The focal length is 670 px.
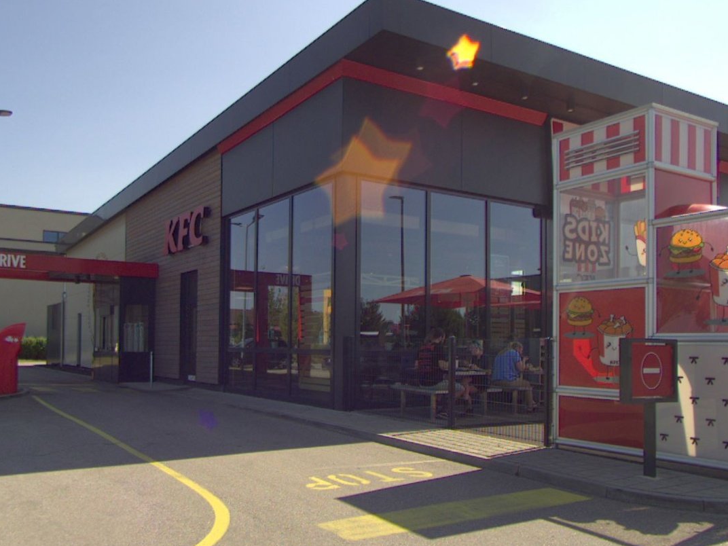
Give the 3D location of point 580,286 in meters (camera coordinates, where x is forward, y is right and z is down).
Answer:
(8.32, 2.51, 0.17)

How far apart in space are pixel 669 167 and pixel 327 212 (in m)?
5.75

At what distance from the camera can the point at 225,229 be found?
16.1m

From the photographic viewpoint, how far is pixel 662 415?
744 cm

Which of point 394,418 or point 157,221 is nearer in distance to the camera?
point 394,418

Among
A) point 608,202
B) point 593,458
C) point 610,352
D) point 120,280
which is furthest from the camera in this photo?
point 120,280

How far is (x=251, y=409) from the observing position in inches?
442

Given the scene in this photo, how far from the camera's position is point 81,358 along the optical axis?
87.6ft

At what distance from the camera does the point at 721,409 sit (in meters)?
6.99

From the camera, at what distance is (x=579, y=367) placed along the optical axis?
8247 mm

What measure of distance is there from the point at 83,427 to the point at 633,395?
6.87 metres

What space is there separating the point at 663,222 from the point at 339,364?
5804 mm

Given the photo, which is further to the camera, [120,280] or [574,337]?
[120,280]

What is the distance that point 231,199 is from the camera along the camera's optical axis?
611 inches

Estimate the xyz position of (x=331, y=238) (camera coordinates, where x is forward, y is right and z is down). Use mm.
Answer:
(12230, -623, -604)

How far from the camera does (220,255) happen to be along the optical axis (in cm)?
1600

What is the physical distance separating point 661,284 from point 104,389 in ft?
37.6

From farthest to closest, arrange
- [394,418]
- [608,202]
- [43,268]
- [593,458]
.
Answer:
[43,268] → [394,418] → [608,202] → [593,458]

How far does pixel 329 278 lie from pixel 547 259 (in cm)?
461

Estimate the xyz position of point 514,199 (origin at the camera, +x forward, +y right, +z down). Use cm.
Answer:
(1494, 312, -146)

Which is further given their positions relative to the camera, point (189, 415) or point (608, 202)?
point (189, 415)

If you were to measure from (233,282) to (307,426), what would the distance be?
50.9 feet

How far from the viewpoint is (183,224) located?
1732cm
